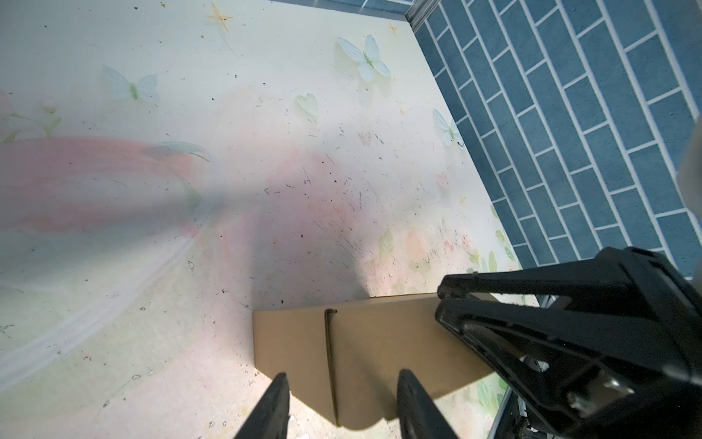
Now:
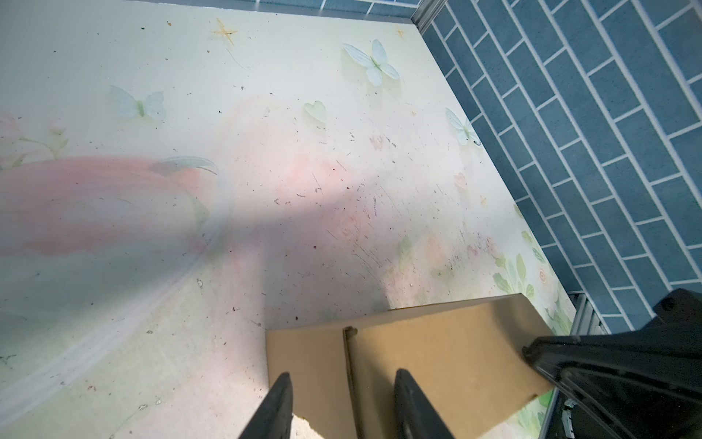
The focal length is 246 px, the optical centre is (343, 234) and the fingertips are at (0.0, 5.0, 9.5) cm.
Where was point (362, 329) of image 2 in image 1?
[339, 307]
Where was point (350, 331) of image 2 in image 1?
[331, 313]
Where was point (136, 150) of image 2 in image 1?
[129, 133]
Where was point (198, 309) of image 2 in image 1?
[189, 289]
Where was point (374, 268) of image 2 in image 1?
[357, 258]
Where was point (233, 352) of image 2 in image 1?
[222, 330]
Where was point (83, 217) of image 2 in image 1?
[77, 197]
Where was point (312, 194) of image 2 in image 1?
[301, 186]
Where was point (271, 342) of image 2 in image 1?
[257, 322]
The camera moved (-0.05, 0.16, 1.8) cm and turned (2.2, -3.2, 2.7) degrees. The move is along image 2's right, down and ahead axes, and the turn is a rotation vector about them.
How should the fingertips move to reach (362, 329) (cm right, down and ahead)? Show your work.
In image 1: (339, 307)
Lens distortion: small
Corrected for the turn = (339, 307) rotated by (-2.2, 3.2, -2.7) degrees = (356, 317)
Parallax in y = 317 - 329 = -12 px
Pixels from centre = 317 - 234 = 83 px
Depth = (focal length × move down - pixels from centre × move ahead) / parallax = (246 × 0.16 - 83 × 1.8) / (-12) = (39.36 - 149.4) / (-12) = -110.04 / (-12) = 9.2 cm
Right of the camera ≈ 0.7 cm
Down from the camera ≈ 3.3 cm
From the fingertips = (right, down, depth) - fingertips = (0.7, 3.3, 9.2) - (0.0, 5.0, 9.5) = (0.7, -1.7, -0.3) cm
Between the fingers? maybe
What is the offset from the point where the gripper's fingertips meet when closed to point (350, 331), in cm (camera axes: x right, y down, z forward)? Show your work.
In image 1: (331, 313)
Lens distortion: small
Corrected for the turn = (331, 313) rotated by (-2.2, 3.2, -2.7) degrees = (349, 324)
Parallax in y = 324 - 331 = -7 px, too small to triangulate
Depth by eye ≈ 9.9 cm
Right of the camera ≈ 0.3 cm
Down from the camera ≈ 3.6 cm
From the fingertips = (right, down, depth) - fingertips = (0.3, 3.6, 9.9) - (0.0, 5.0, 9.5) = (0.3, -1.4, 0.4) cm
Between the fingers? maybe
